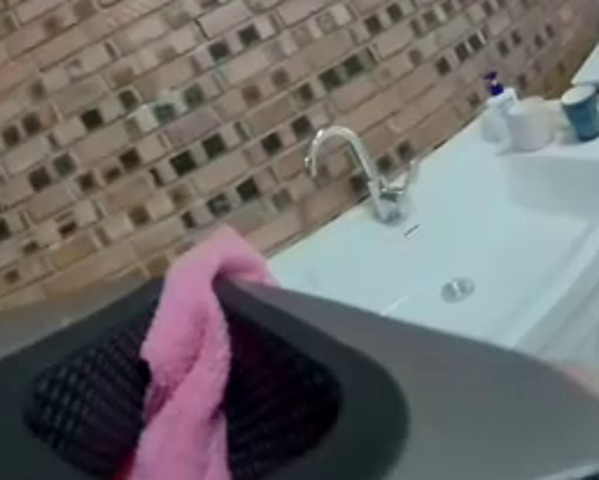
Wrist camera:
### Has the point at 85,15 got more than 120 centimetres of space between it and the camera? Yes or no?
No

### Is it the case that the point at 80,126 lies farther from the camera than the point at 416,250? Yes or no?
No

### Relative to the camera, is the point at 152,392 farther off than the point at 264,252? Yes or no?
No

